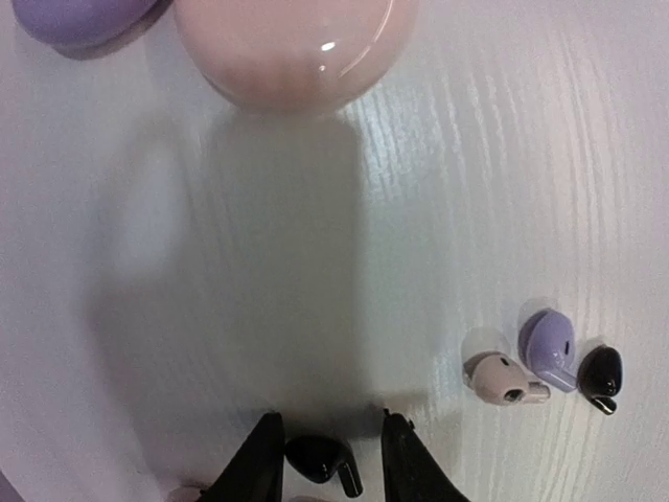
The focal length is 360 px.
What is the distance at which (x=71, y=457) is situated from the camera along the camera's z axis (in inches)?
3.91

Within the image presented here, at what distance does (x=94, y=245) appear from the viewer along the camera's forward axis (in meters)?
0.080

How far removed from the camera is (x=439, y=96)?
0.074 metres

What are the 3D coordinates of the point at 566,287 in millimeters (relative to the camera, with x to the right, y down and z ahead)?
(66, 12, 85)

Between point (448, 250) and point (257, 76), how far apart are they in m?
0.058

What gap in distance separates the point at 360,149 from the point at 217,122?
0.107 feet

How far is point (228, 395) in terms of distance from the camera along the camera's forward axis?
3.56 inches

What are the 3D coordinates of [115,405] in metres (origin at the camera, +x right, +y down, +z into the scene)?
(-0.069, 0.051, 0.092)

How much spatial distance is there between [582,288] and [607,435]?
3.16 inches

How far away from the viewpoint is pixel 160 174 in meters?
0.076

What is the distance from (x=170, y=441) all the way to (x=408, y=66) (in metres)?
0.127

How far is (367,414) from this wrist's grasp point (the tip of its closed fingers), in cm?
1.1

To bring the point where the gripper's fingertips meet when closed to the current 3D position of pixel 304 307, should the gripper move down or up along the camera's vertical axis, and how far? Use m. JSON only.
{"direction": "up", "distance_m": 0.038}

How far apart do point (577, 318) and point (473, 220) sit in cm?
4.9

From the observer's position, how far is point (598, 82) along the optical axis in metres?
0.072

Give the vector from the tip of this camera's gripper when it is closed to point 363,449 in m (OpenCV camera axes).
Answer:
(0.009, 0.009, 0.003)

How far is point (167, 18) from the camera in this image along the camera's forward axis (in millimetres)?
67

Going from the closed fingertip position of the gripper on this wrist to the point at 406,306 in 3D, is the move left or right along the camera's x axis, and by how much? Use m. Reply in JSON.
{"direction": "right", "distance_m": 0.018}

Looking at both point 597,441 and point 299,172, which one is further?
point 597,441

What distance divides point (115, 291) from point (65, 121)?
0.048m

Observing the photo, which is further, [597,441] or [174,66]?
[597,441]

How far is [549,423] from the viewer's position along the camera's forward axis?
9.7cm

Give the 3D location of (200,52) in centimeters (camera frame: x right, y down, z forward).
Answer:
(-2.6, -3.8, 6.0)

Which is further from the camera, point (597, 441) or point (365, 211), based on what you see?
point (597, 441)

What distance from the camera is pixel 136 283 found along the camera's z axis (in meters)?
0.083
